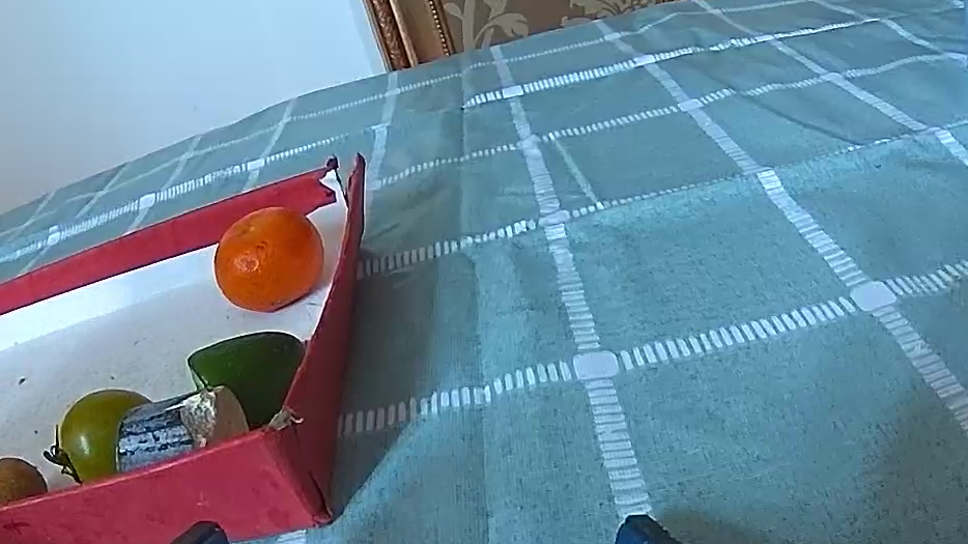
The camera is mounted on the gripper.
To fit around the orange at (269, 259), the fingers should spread 48 mm.
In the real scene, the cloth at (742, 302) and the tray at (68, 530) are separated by 213 mm, point to point.
